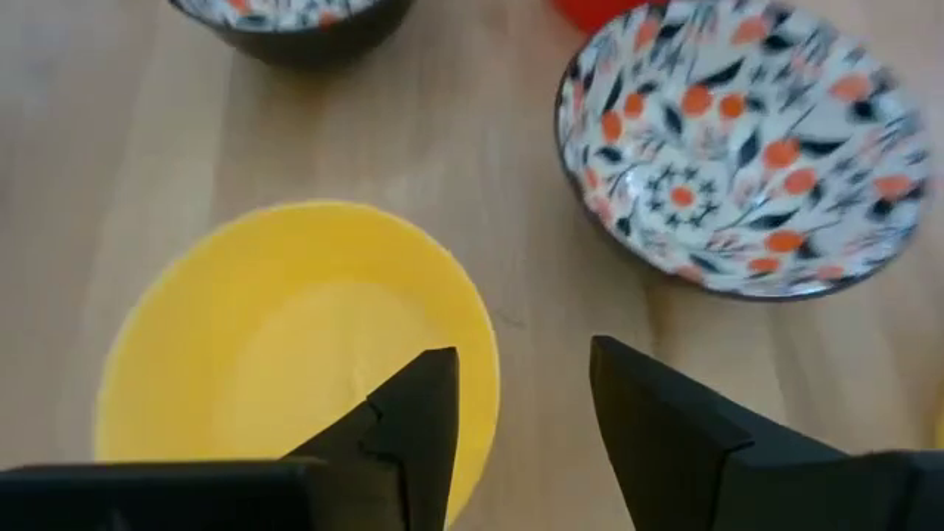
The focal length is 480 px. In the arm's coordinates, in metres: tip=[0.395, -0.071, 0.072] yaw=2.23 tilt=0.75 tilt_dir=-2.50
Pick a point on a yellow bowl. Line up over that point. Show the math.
Yellow bowl: at (319, 289)
Where the gripper would land: (501, 400)
Gap right in the image: about -0.073 m
Gap up in the image: about 0.044 m
Image right, in the arm's axes = (cos(yaw), sin(yaw)) = (cos(2.23), sin(2.23)) = (-0.612, 0.790)
Image up, in the arm's axes = (-sin(yaw), cos(yaw)) = (-0.790, -0.612)
Move = gap right * image right + gap up * image up = -0.073 * (-0.612, 0.790) + 0.044 * (-0.790, -0.612) = (0.010, -0.085) m
Target = tip + move = (0.395, -0.071) + (0.010, -0.085) = (0.405, -0.156) m
Distance to move = sqrt(0.010^2 + (-0.085)^2) = 0.086 m
Lined up to begin with (within 0.02 m)? 0.086 >= 0.02, so no
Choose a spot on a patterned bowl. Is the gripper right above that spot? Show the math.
Patterned bowl: at (742, 142)
Where the gripper would land: (501, 400)
Gap right in the image: about 0.103 m
Gap up in the image: about 0.104 m
Image right, in the arm's axes = (cos(yaw), sin(yaw)) = (cos(2.23), sin(2.23)) = (-0.612, 0.790)
Image up, in the arm's axes = (-sin(yaw), cos(yaw)) = (-0.790, -0.612)
Move = gap right * image right + gap up * image up = 0.103 * (-0.612, 0.790) + 0.104 * (-0.790, -0.612) = (-0.145, 0.018) m
Target = tip + move = (0.395, -0.071) + (-0.145, 0.018) = (0.250, -0.053) m
Distance to move = sqrt((-0.145)^2 + 0.018^2) = 0.146 m
Lined up (within 0.02 m)? 0.146 >= 0.02, so no
